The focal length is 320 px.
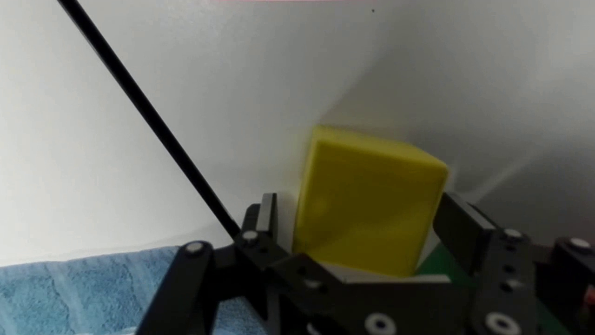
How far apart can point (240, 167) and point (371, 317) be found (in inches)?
4.45

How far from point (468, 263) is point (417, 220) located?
30 millimetres

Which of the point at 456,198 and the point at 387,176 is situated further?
the point at 456,198

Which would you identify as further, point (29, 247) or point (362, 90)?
point (29, 247)

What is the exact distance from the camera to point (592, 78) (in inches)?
5.89

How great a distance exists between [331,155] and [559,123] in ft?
0.396

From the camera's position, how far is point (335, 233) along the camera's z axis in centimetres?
13.2

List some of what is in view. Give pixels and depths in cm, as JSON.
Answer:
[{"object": "yellow cube", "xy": [367, 204], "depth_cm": 12.6}]

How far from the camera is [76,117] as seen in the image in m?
0.169

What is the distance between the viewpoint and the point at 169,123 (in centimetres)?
16.6

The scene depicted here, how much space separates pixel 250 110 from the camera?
16.2 cm

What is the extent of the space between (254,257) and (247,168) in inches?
2.88

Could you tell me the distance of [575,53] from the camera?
14.7 centimetres

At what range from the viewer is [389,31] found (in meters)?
0.149

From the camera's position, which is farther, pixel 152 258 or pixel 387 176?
pixel 152 258

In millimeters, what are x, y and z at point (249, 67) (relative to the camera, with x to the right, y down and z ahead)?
(-21, -49, 157)

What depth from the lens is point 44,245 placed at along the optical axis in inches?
7.53

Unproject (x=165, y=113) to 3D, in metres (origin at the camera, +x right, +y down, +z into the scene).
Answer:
(-0.066, -0.028, 0.164)
